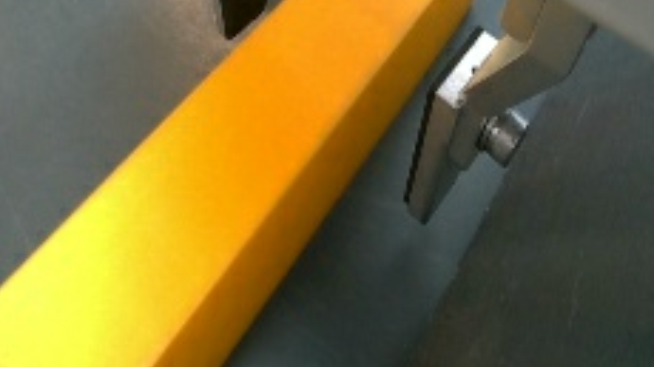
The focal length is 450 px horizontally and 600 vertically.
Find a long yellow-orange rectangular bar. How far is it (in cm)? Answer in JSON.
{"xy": [98, 348], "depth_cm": 9.6}
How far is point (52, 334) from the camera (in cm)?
9.7
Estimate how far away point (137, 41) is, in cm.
18.8
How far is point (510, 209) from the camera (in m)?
0.139
